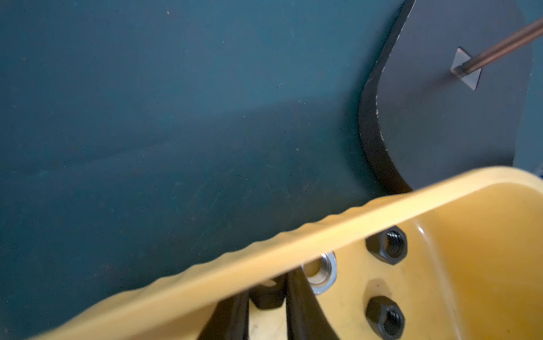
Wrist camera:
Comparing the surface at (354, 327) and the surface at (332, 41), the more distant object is the surface at (332, 41).
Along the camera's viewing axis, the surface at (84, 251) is 0.091 m out.
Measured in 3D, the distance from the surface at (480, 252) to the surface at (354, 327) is 0.083 m.
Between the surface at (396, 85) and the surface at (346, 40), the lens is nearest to the surface at (396, 85).
